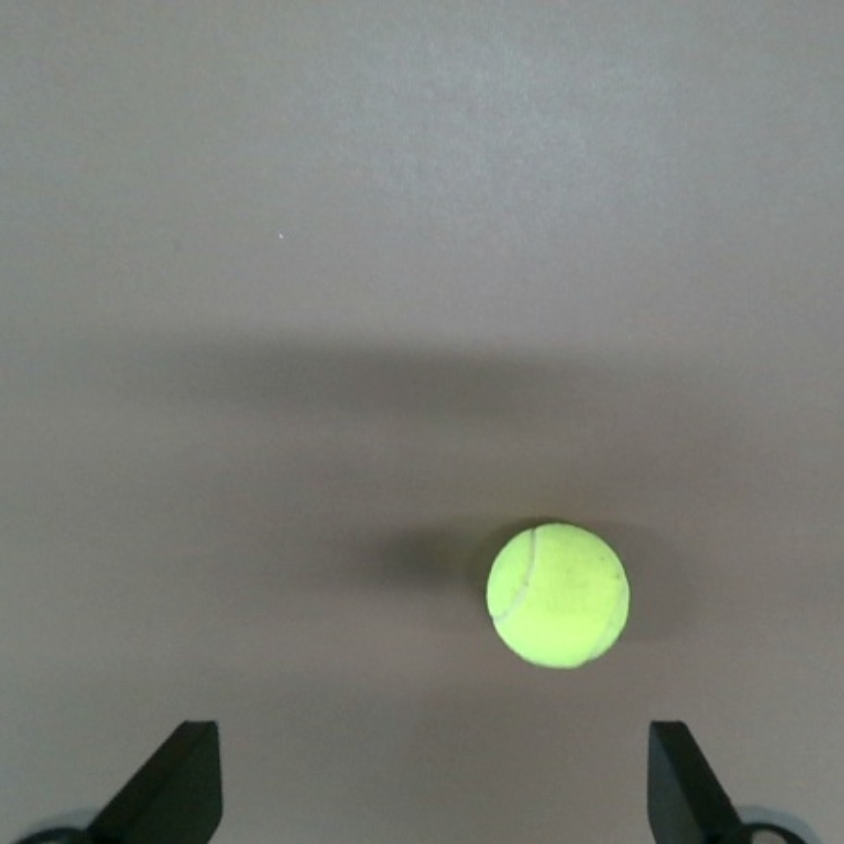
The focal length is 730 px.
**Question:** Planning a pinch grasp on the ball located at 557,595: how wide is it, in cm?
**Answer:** 6.7

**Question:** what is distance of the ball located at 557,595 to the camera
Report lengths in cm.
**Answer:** 31.8

